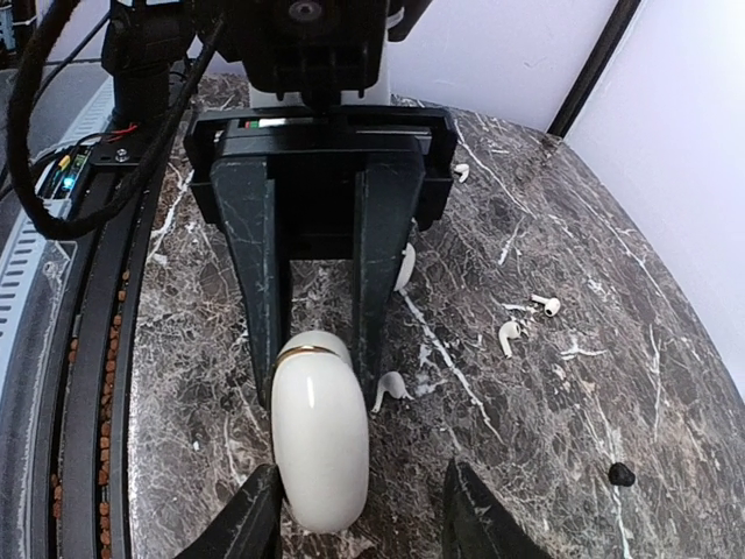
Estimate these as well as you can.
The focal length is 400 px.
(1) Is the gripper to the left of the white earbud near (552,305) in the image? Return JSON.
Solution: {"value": true}
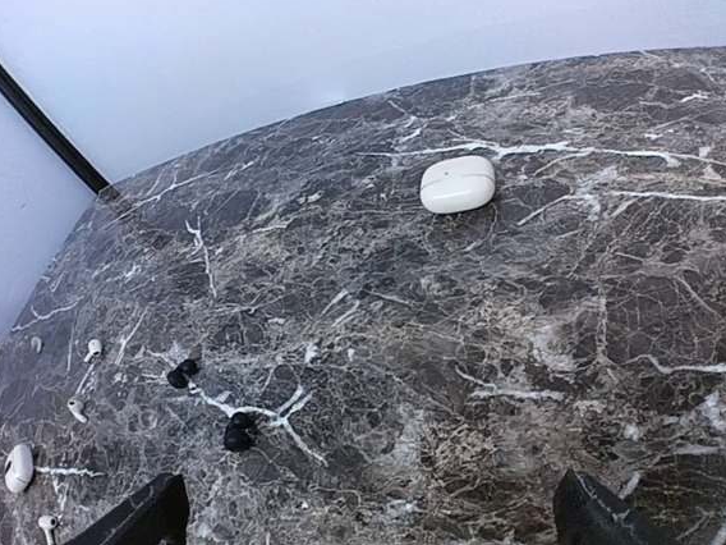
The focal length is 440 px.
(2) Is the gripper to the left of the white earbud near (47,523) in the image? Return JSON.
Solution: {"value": false}
